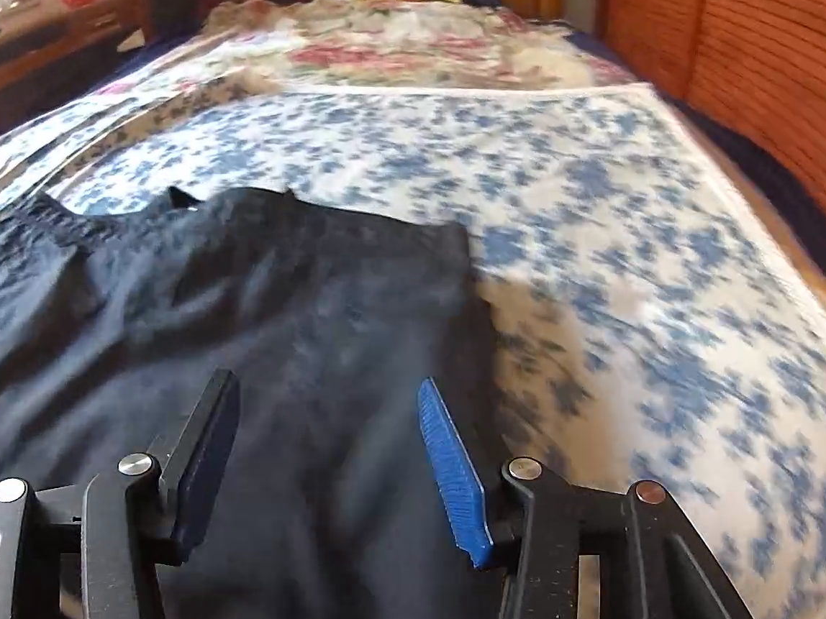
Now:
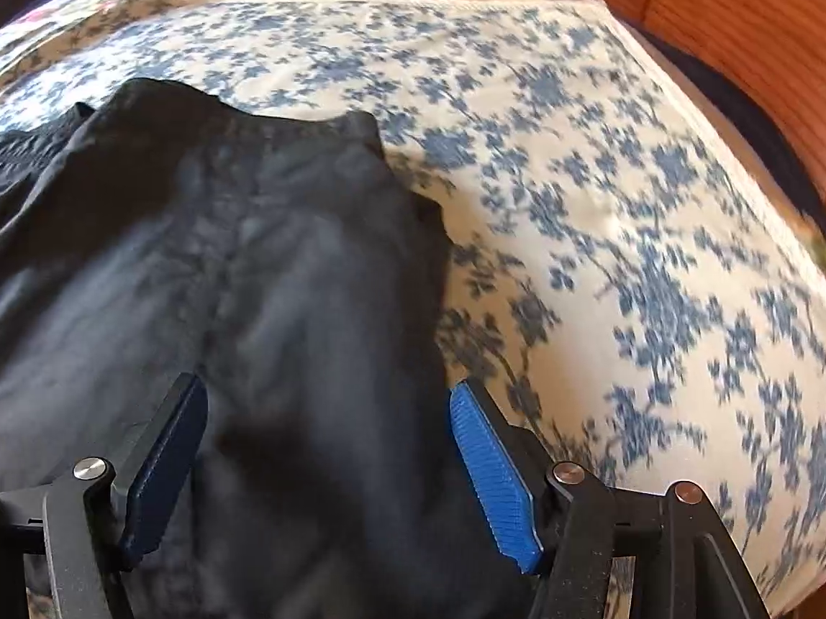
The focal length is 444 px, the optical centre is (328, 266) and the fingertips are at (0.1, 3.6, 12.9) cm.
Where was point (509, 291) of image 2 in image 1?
[549, 373]
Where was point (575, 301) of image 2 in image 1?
[607, 381]
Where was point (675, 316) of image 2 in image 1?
[696, 390]
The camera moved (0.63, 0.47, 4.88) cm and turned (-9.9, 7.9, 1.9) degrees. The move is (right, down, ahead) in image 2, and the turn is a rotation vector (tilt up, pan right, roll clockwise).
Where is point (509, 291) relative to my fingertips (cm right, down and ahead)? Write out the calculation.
Match in image 1: (549, 373)
Lens distortion: too large to triangulate
Depth ≈ 24.0 cm
Right of the camera ≈ 10.4 cm
Down from the camera ≈ 1.4 cm
Offset = (right, down, depth) - fingertips = (10.4, 1.4, 24.0) - (0.1, 3.6, 12.9) = (10.3, -2.2, 11.1) cm
Between the fingers? no
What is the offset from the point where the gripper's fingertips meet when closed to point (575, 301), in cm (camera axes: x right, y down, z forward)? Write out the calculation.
Match in image 1: (607, 381)
Lens distortion: too large to triangulate
Depth ≈ 23.0 cm
Right of the camera ≈ 14.4 cm
Down from the camera ≈ 2.1 cm
Offset = (right, down, depth) - fingertips = (14.4, 2.1, 23.0) - (0.1, 3.6, 12.9) = (14.3, -1.5, 10.1) cm
Between the fingers? no
